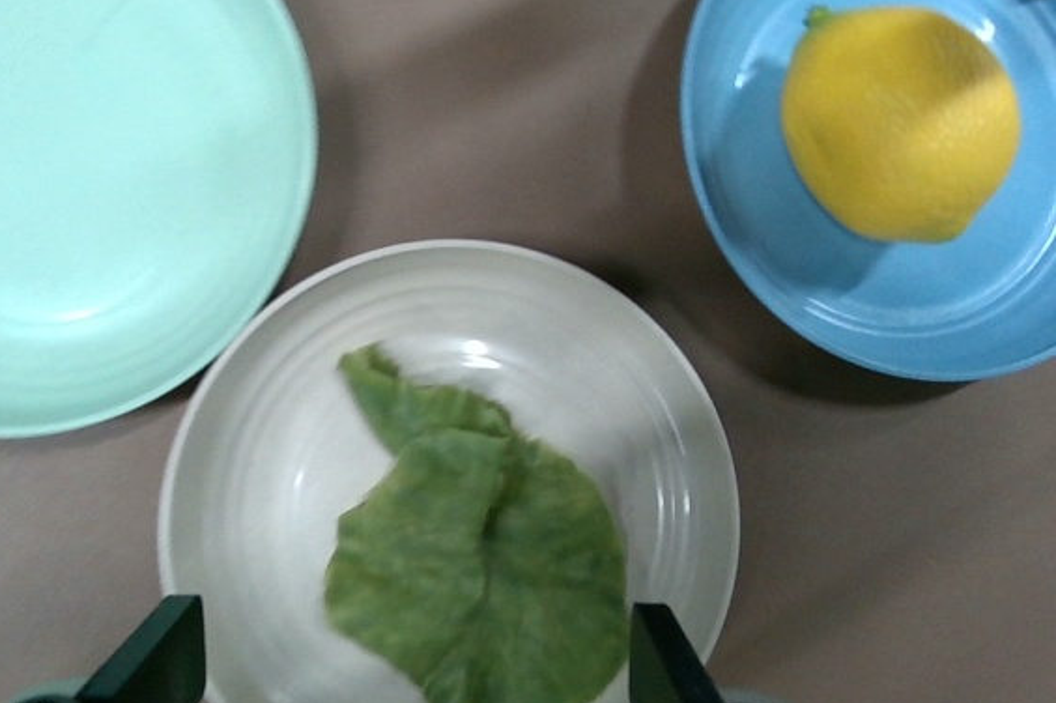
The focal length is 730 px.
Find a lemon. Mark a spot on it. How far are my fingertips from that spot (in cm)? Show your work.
Where the fingertips would meet: at (418, 637), depth ~ 16.4 cm
Lemon: at (899, 107), depth ~ 22.0 cm
Ahead = object depth - fingertip depth = 22.0 - 16.4 = 5.6 cm
Right of the fingertips ~ 14.4 cm
Down from the fingertips ~ -14.0 cm
Total distance = sqrt(ahead**2 + right**2 + down**2) = sqrt(5.6**2 + 14.4**2 + (-14.0)**2) = 20.8 cm
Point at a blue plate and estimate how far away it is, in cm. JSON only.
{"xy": [963, 309], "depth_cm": 27.2}
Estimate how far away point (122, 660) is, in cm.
12.1
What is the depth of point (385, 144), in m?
0.269
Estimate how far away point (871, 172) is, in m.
0.228
